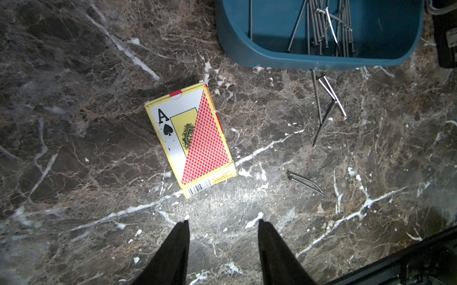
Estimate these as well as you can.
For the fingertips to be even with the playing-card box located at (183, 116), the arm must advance 9.8 centimetres.
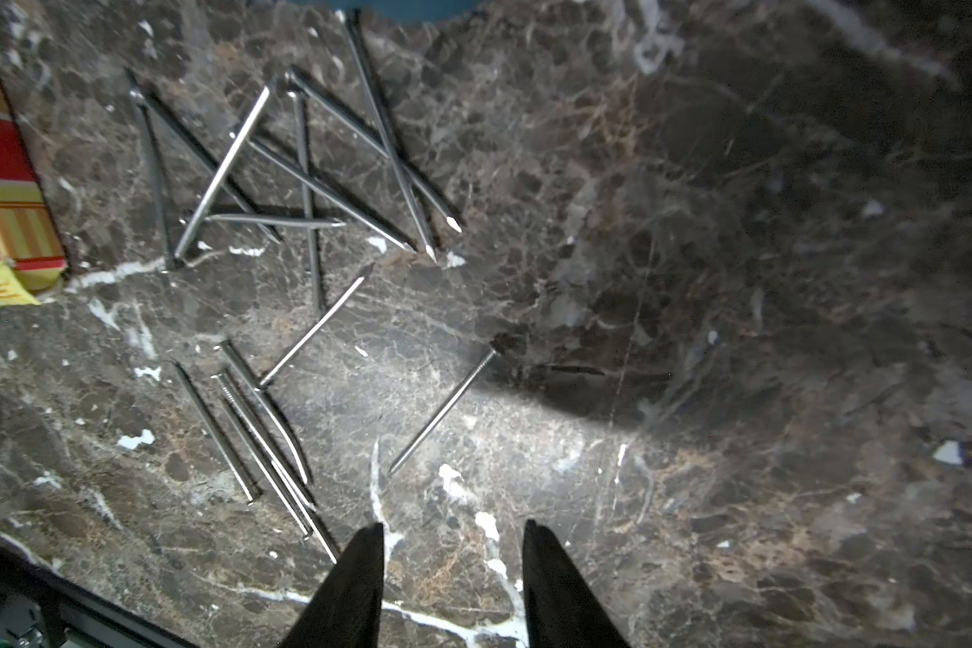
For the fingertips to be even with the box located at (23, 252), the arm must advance 9.7 centimetres.
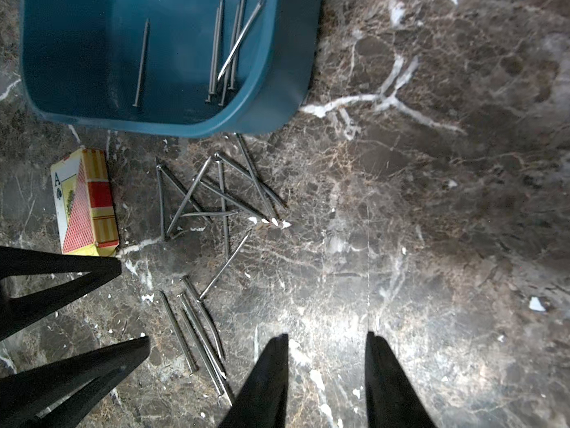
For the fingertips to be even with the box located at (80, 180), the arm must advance 18.1 centimetres.
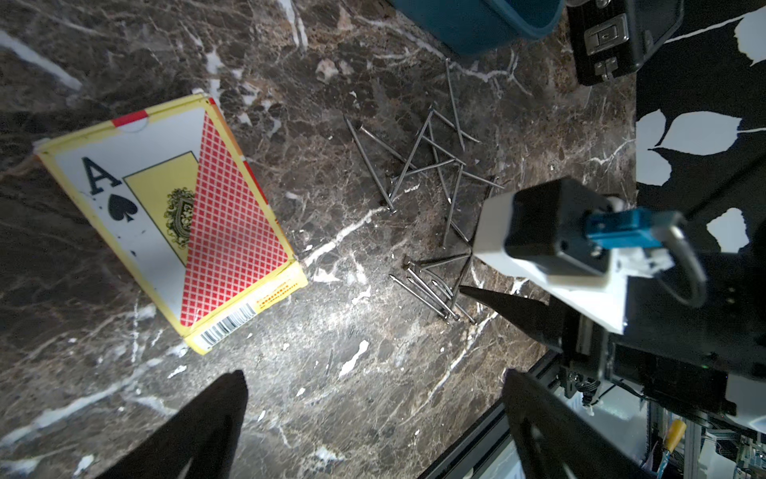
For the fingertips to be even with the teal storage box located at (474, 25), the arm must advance 17.7 centimetres.
